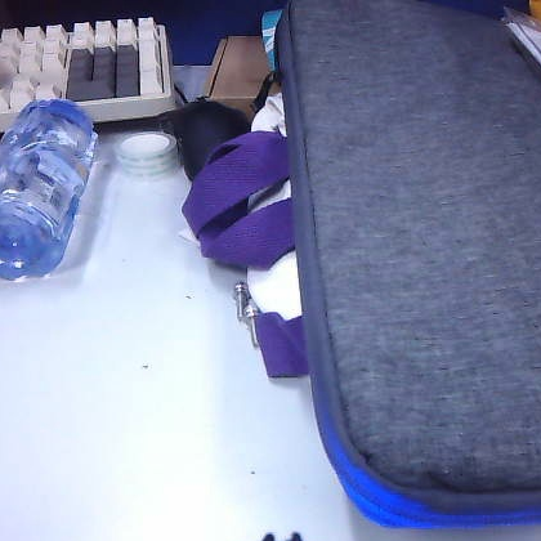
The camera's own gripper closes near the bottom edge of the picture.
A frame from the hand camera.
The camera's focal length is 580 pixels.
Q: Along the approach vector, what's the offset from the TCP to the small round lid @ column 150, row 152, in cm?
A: ~37.3 cm
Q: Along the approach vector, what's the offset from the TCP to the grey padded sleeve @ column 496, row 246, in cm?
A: ~16.9 cm
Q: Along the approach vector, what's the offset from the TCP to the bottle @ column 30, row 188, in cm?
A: ~25.0 cm
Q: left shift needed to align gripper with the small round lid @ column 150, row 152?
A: yes
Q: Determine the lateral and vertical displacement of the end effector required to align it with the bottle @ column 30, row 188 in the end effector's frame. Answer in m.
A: 0.167 m left, then 0.034 m down
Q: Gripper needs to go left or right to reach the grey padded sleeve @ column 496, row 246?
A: right
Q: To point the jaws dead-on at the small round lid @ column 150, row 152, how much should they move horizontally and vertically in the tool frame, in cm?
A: 13.9 cm left, then 5.0 cm down
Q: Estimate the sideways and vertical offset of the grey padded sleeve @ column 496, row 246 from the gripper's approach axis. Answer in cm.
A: 7.5 cm right, then 2.8 cm down
